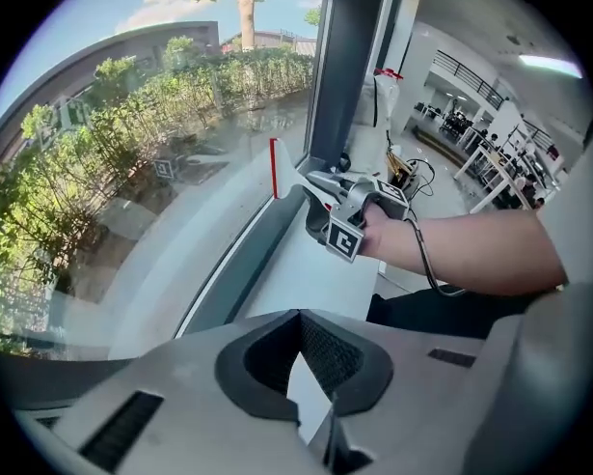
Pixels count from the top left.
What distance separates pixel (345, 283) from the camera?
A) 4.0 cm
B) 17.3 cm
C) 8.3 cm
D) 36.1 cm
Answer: D) 36.1 cm
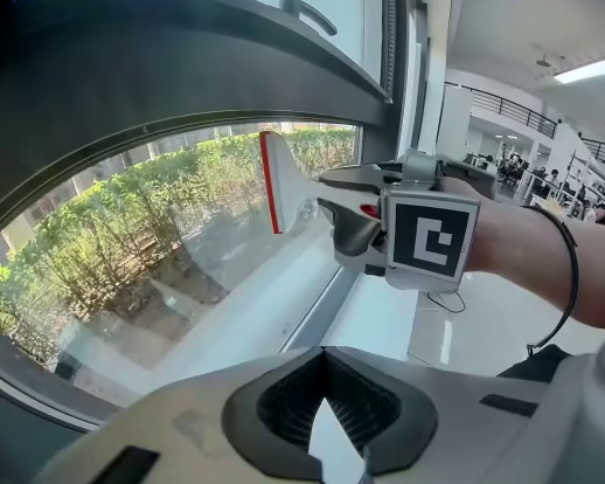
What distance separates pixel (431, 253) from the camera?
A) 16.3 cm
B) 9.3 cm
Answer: B) 9.3 cm
